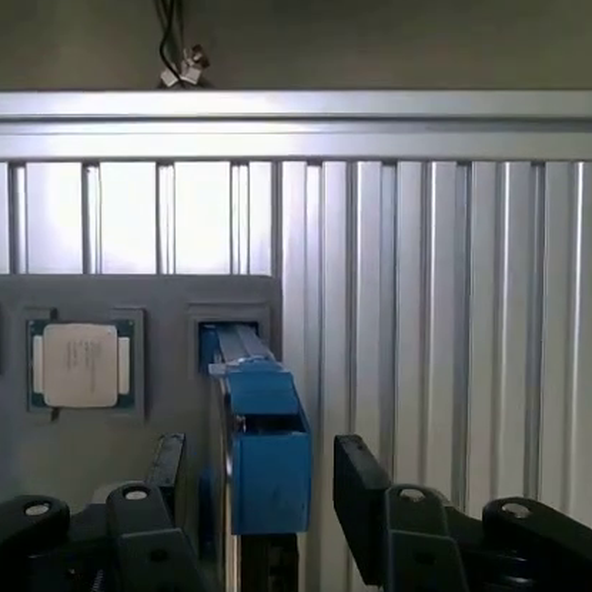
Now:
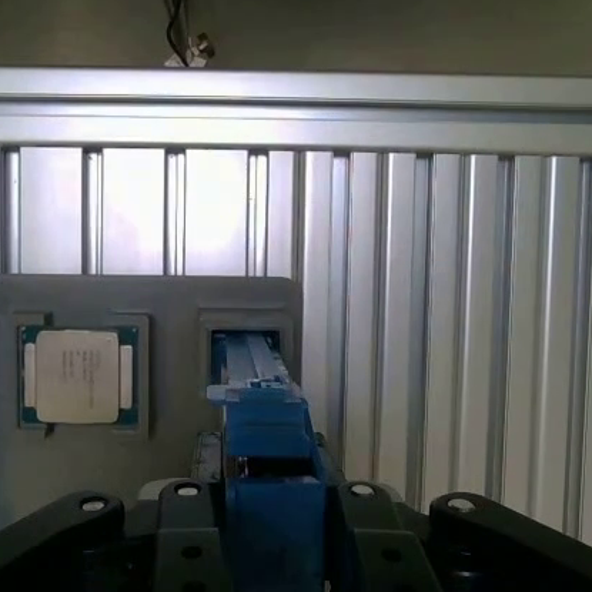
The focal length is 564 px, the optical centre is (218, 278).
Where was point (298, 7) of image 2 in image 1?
[291, 17]
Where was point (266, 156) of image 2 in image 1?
[246, 166]
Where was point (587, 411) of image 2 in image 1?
[540, 392]
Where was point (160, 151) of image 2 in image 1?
[151, 164]
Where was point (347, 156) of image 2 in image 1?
[322, 164]
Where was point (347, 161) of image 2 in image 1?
[322, 169]
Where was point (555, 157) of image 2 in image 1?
[507, 163]
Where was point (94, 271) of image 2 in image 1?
[94, 271]
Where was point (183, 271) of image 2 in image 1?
[174, 270]
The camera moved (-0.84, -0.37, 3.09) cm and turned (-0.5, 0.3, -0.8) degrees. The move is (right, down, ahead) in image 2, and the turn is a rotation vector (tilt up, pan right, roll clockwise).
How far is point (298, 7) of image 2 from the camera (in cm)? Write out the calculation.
Match in image 1: (291, 17)
Lens distortion: small
Corrected for the turn = (291, 17) rotated by (0.5, -0.3, 0.8) degrees = (292, 12)
Parallax in x = 292 - 298 = -6 px, too small to triangulate
Estimated depth ≈ 106.9 cm
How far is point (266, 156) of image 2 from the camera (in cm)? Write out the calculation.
Match in image 1: (246, 166)
Lens distortion: small
Corrected for the turn = (246, 166) rotated by (0.5, -0.3, 0.8) degrees = (245, 161)
Parallax in x = 245 - 266 = -21 px
Pixels from centre = 245 - 218 = 27 px
Depth = (focal length · move right - pixels from centre · move ahead) / parallax = (564 · (-0.84) - 27 · 3.09) / (-21) = (-473.76 - 83.43) / (-21) = -557.19 / (-21) = 26.5 cm
